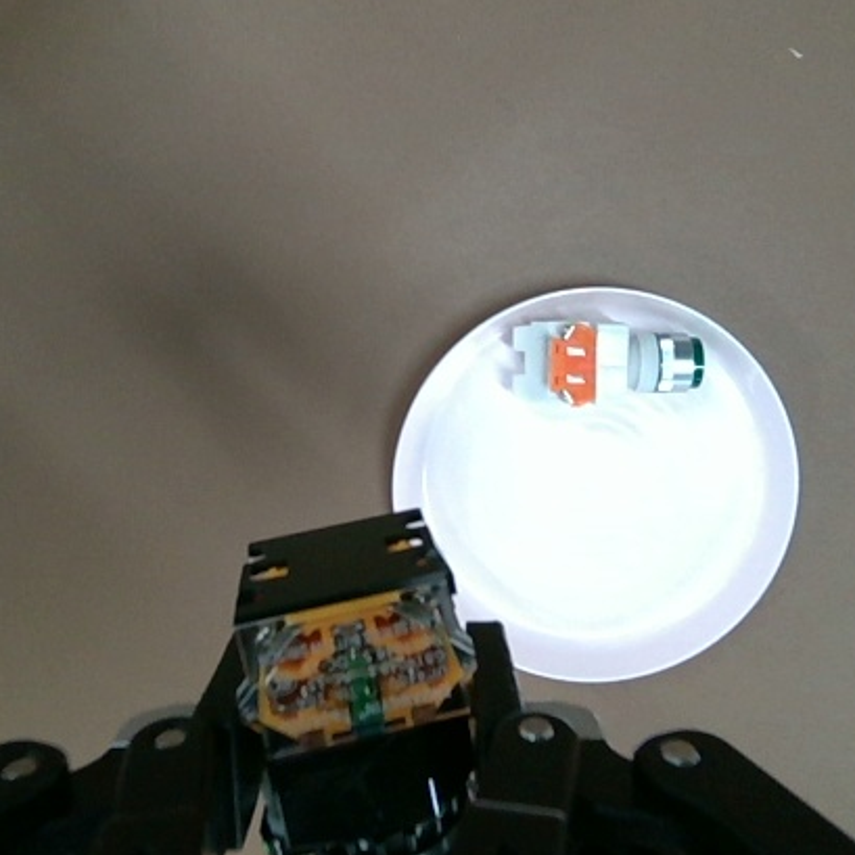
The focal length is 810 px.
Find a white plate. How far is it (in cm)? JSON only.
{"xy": [619, 532], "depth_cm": 38.5}
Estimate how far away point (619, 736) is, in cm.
40.1
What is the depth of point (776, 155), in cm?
36.9
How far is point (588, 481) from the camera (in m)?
0.384
